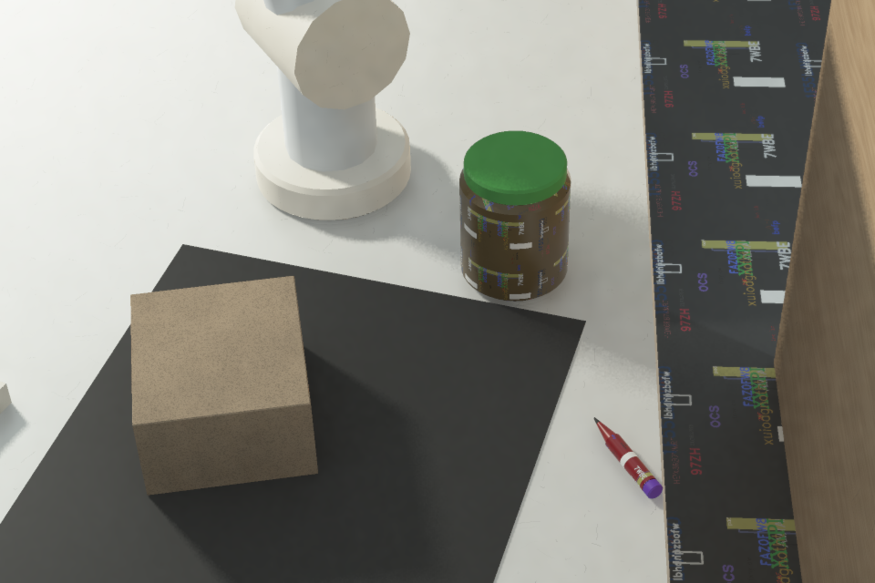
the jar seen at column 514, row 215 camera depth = 1.29 meters
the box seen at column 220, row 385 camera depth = 1.19 meters
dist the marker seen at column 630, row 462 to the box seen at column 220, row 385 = 0.30 meters
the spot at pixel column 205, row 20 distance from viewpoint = 1.69 meters
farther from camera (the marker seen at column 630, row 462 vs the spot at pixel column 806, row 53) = the spot at pixel column 806, row 53
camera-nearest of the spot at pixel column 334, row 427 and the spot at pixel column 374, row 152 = the spot at pixel column 334, row 427
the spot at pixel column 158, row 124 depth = 1.56 meters
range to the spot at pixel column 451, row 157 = 1.51 meters
